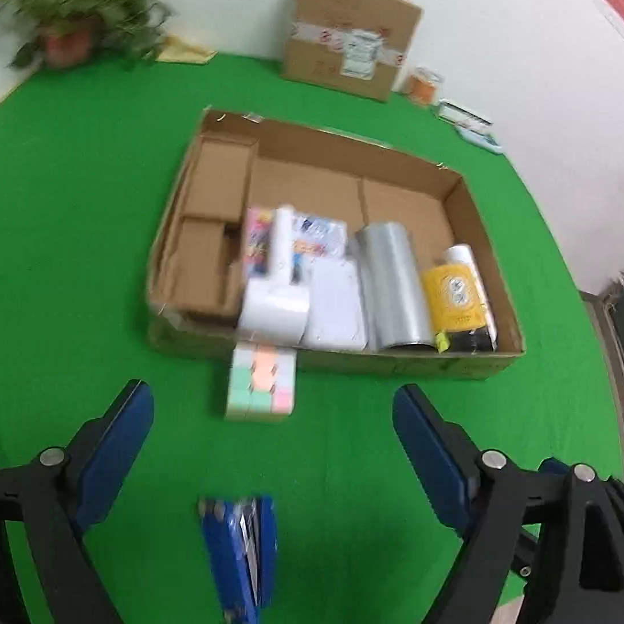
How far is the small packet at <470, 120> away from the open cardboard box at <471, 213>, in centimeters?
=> Roughly 54.5 cm.
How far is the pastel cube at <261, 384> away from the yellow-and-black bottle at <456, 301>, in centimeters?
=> Roughly 22.8 cm.
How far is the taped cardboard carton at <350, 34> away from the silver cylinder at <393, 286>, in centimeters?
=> Roughly 64.2 cm.
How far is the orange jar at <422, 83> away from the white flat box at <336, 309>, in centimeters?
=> Roughly 78.9 cm.
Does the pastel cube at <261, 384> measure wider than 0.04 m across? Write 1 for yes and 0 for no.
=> 1
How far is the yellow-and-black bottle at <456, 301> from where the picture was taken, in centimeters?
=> About 34.8 cm.
